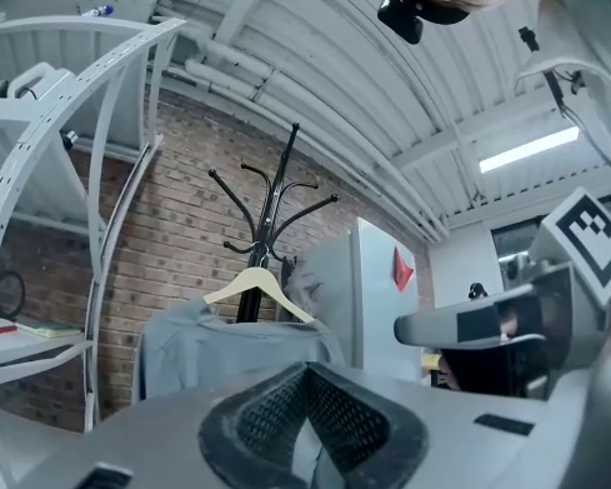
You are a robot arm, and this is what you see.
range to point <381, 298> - 0.61 m
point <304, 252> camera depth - 0.88 m
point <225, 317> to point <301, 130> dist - 1.37 m
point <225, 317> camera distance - 0.84 m
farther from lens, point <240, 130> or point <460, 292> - Point <460, 292>
